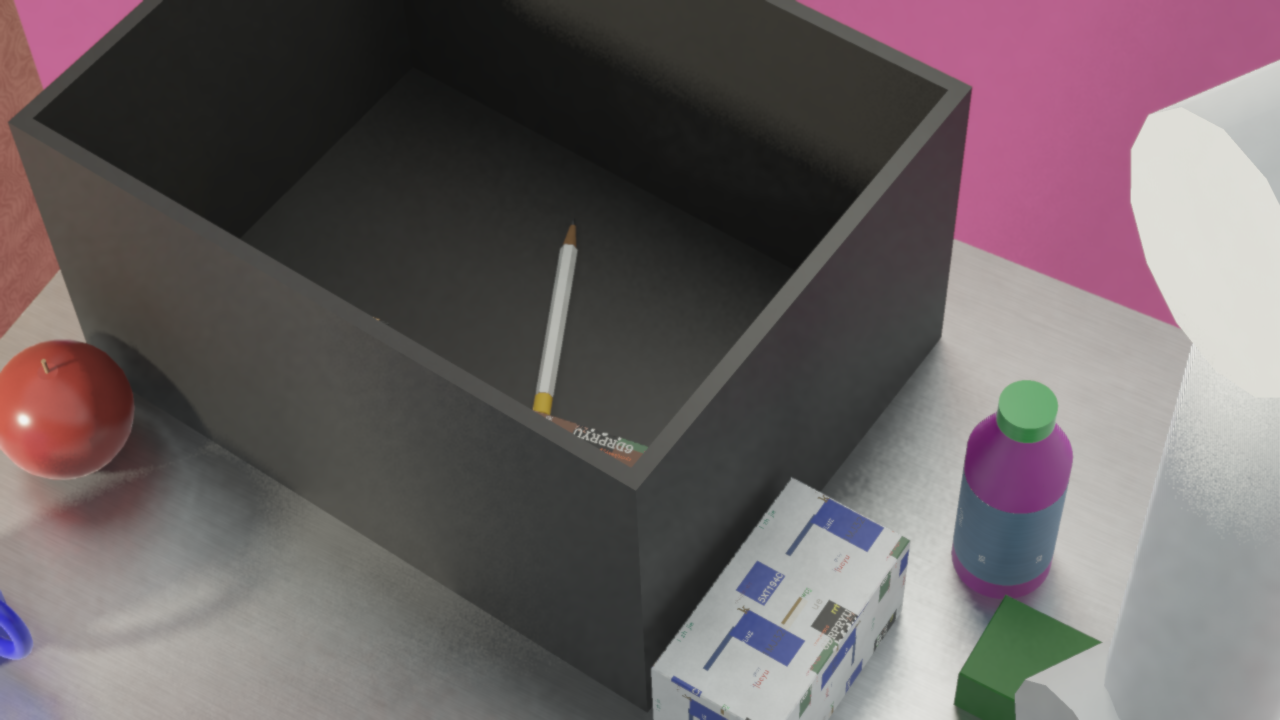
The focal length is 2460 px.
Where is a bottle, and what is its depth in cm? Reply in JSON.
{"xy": [1012, 494], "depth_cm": 126.4}
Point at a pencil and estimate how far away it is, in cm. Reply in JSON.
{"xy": [556, 323], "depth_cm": 144.9}
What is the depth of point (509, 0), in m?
1.461
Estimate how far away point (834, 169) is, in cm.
138.2
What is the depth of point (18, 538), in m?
1.387
